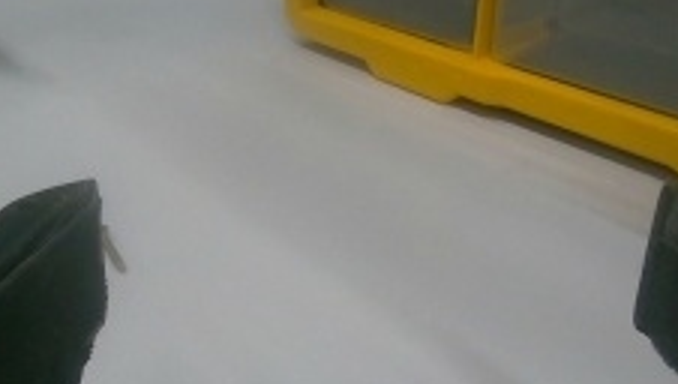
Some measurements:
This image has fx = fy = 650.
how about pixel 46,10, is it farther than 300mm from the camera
Yes
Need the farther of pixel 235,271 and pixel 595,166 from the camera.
Pixel 595,166
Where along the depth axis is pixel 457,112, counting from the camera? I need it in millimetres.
327mm
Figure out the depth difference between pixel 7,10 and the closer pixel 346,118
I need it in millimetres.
159mm
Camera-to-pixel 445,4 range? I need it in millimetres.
328mm
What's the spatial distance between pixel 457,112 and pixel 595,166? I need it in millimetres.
73mm
